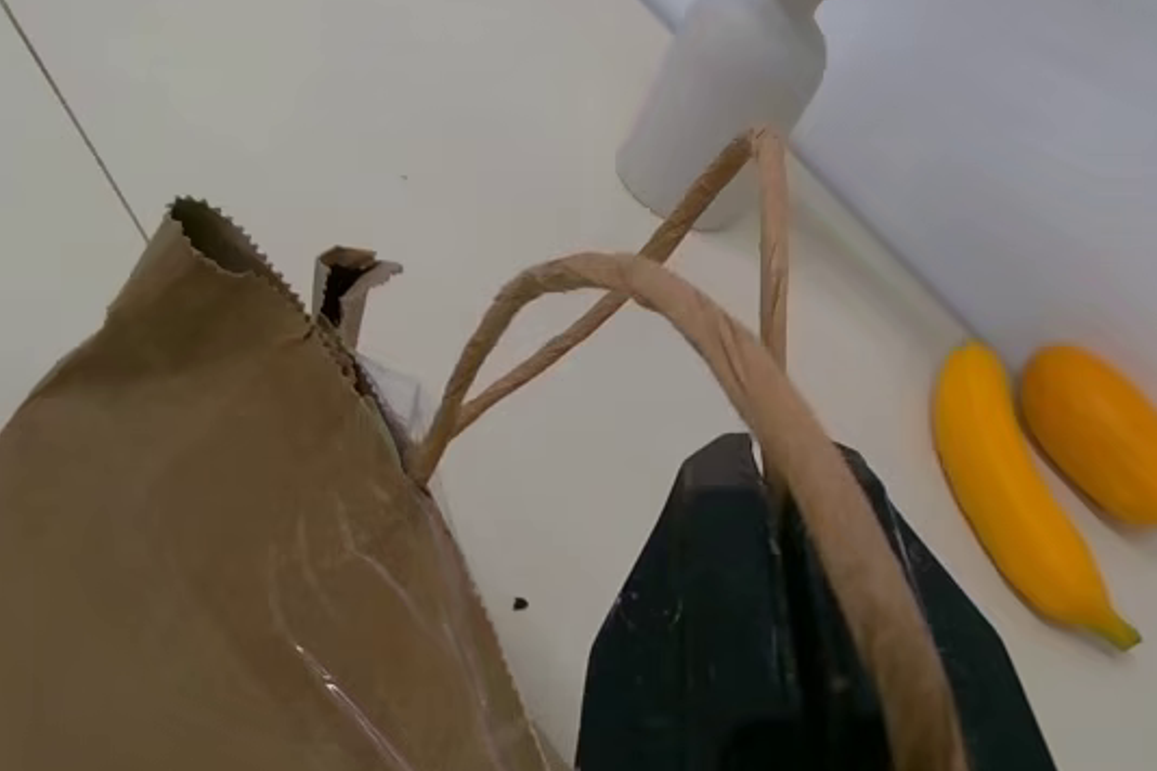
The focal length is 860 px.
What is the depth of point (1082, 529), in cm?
46.2
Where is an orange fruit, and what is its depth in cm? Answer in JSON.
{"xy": [1106, 427], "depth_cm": 46.0}
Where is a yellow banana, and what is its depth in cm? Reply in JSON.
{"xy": [1012, 490], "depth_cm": 40.6}
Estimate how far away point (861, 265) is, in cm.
54.0
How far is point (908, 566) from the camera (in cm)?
6.8
